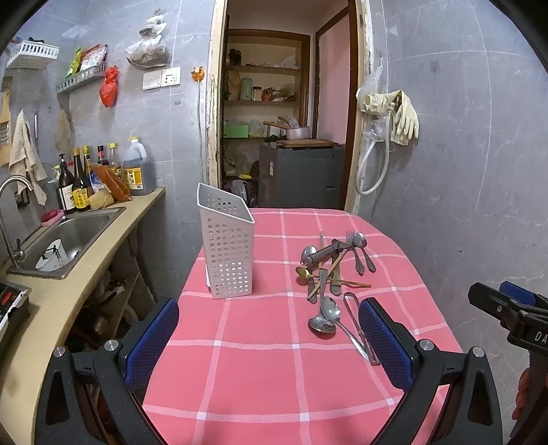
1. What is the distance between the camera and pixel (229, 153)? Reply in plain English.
Pixel (229, 153) sits about 208.8 cm away.
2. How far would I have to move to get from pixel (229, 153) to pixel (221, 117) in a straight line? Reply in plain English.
Roughly 117.1 cm in a straight line.
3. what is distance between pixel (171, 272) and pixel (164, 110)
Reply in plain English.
My estimate is 83.1 cm.
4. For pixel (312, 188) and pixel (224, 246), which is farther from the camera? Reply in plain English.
Pixel (312, 188) is the farther one.
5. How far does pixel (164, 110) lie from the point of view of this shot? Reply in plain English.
74.9 cm, roughly.
